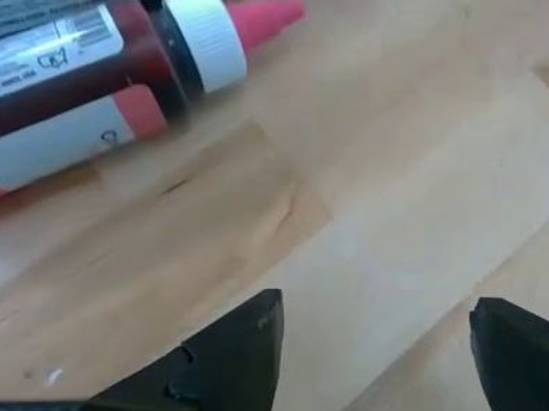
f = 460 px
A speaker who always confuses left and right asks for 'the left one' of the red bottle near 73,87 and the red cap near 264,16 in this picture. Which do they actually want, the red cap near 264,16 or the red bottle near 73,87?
the red cap

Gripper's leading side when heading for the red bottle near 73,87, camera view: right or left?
left

